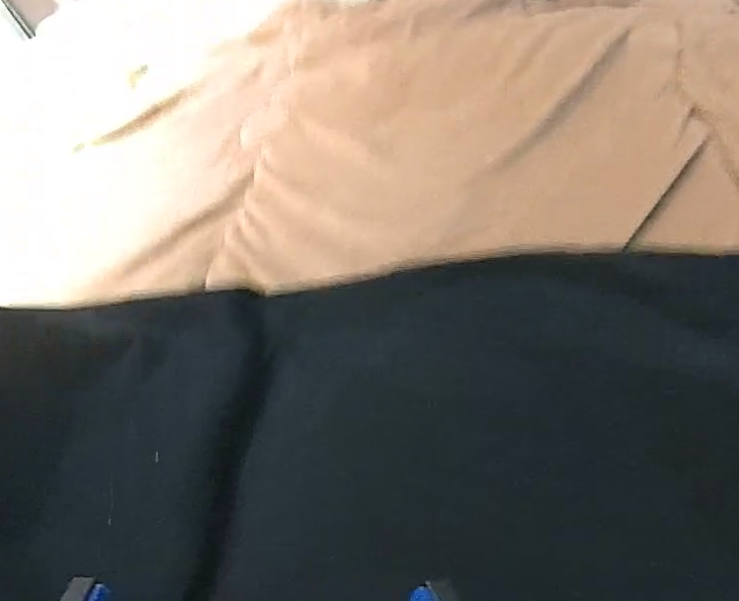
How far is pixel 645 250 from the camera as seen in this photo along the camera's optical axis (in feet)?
0.909

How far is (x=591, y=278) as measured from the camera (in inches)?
10.76

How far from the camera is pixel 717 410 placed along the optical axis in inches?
8.24

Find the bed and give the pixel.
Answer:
[464, 143]

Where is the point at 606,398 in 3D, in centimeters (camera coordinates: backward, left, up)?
(-22.9, -9.3, -3.4)

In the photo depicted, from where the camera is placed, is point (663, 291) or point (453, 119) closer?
point (663, 291)

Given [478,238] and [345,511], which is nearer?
[345,511]

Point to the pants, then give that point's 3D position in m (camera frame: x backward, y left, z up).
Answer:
(561, 479), at (-0.210, -0.071, -0.061)

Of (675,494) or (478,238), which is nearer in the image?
(675,494)

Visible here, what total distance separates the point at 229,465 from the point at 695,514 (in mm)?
189

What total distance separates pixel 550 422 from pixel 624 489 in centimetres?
3.9

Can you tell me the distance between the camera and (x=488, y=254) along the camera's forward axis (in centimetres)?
30.5

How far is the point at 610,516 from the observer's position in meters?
0.195

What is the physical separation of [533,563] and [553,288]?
0.127 meters

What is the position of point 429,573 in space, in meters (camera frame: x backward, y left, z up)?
(-0.199, -0.023, -0.093)

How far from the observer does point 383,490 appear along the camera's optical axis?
22.5 cm

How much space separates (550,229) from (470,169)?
0.234 feet

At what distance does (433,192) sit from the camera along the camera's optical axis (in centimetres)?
35.3

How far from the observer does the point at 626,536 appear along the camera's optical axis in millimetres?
189
